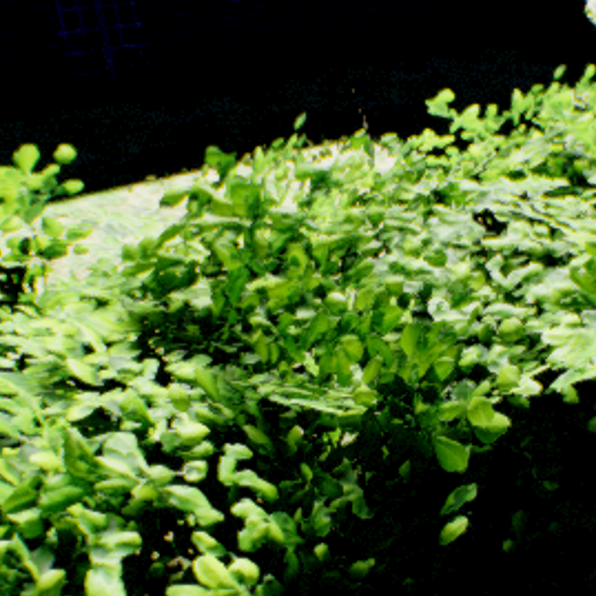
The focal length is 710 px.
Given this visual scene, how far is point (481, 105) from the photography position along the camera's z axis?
10.8 metres

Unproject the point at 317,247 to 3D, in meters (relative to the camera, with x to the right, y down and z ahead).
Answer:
(0.06, -0.12, 1.85)

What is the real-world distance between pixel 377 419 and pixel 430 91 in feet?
33.3

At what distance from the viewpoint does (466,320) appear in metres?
2.02

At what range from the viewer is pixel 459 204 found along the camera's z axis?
3233 millimetres

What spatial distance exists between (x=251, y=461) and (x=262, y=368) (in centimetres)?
29

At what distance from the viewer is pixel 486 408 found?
1597 mm

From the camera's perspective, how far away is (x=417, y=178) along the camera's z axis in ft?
11.8

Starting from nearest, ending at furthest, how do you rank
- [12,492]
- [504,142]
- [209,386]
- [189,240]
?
[12,492]
[209,386]
[189,240]
[504,142]

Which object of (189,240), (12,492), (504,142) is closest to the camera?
(12,492)

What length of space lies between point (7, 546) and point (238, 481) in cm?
48

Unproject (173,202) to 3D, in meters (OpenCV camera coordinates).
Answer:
(-0.37, -0.28, 2.34)

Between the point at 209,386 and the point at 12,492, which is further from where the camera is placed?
the point at 209,386

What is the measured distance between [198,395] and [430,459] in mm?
624

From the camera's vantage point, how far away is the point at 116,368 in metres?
1.77

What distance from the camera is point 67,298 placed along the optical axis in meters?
2.72

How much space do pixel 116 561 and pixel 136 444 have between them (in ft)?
0.90

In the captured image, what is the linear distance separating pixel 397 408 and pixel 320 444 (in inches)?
16.1

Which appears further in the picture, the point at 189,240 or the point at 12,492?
the point at 189,240

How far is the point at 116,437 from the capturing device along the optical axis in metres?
1.65

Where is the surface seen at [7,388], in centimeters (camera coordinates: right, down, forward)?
(-68, 23, 181)

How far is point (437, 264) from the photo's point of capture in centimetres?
217
